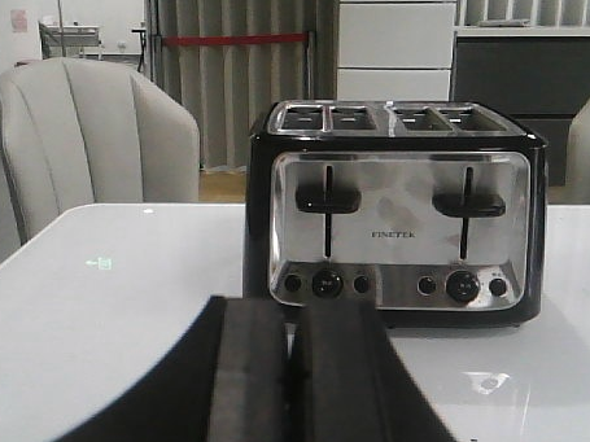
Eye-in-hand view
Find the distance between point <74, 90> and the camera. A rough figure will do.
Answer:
62 inches
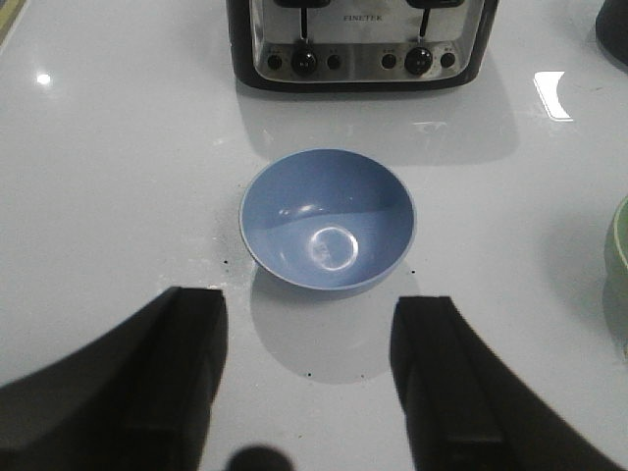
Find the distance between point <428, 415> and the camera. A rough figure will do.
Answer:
3 inches
